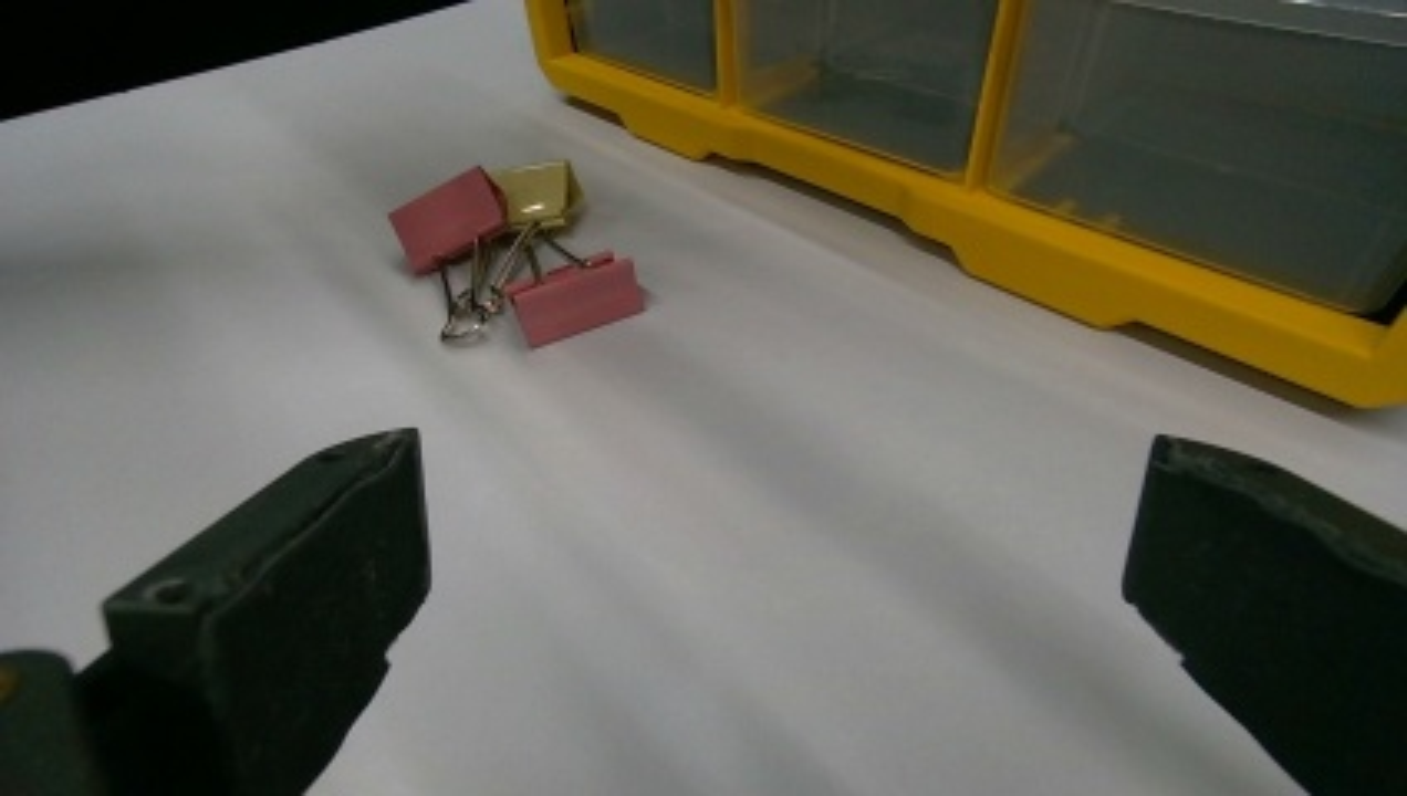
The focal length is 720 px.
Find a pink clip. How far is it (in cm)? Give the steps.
Pixel: (582, 296)
Edges: (518, 319), (634, 277)
Span in the image = sqrt((634 - 518)**2 + (319 - 277)**2) = 123 px
Real span ~ 4.1 cm
Depth = focal length * real span / span in the image = 720 * 4.1 / 123 = 24.0 cm
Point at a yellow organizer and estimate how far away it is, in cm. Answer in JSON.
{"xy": [1139, 150], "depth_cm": 20.6}
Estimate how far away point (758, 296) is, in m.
0.26
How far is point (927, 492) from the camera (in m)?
0.19
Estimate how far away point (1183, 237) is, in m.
0.21
